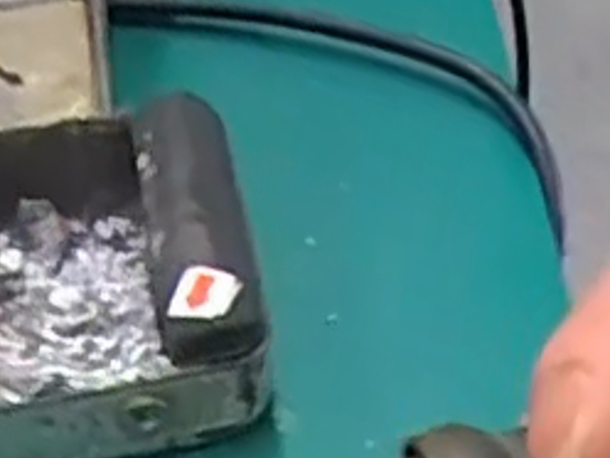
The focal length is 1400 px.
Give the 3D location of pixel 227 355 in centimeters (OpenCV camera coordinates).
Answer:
(-1.5, 2.5, 27.8)

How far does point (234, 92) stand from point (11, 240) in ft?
0.248

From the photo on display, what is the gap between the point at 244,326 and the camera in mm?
278

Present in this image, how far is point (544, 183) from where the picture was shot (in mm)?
347

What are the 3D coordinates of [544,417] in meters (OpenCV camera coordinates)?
(0.029, 0.023, 0.167)

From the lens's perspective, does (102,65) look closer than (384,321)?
No

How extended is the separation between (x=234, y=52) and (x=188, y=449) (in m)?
0.129

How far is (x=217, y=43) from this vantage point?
38.7cm

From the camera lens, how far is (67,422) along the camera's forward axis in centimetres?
28.2

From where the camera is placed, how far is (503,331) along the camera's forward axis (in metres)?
0.331

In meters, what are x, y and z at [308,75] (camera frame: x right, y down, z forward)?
(0.001, -0.041, 0.381)

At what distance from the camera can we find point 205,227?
293mm

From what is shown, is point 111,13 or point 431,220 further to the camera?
point 111,13

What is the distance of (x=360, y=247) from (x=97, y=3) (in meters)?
0.100

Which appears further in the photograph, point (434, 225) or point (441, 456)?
point (434, 225)

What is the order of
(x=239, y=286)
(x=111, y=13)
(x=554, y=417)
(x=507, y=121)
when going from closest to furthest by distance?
1. (x=554, y=417)
2. (x=239, y=286)
3. (x=507, y=121)
4. (x=111, y=13)

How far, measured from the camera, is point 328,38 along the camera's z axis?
15.03 inches

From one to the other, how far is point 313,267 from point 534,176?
0.197ft

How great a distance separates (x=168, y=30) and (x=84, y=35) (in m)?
0.026

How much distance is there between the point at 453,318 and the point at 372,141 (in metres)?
0.055

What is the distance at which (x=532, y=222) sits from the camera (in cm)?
34.1

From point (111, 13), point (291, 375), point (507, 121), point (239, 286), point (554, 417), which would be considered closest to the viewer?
point (554, 417)

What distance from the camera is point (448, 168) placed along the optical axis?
13.86 inches
